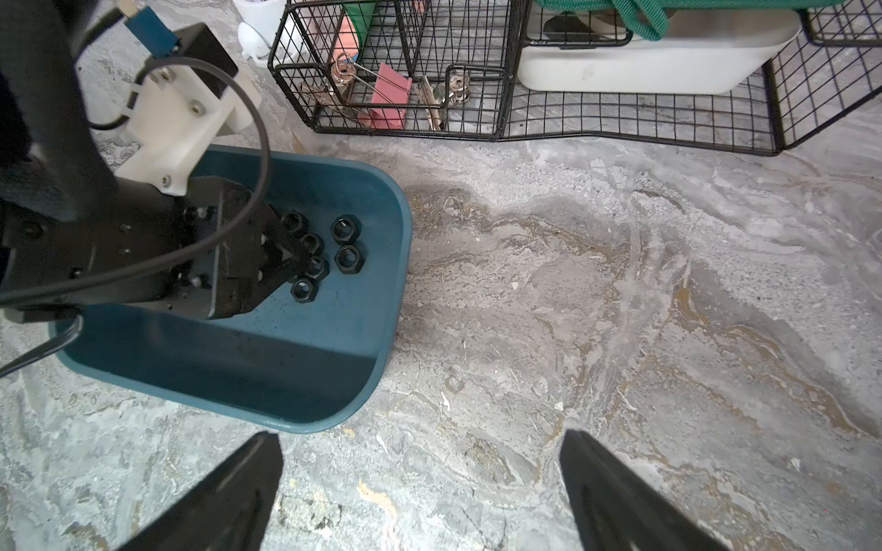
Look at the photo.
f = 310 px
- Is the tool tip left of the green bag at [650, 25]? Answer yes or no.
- Yes.
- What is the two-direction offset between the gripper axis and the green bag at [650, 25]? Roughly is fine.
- 14cm to the right, then 13cm up.
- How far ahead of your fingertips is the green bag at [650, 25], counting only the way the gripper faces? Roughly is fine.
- 17cm.
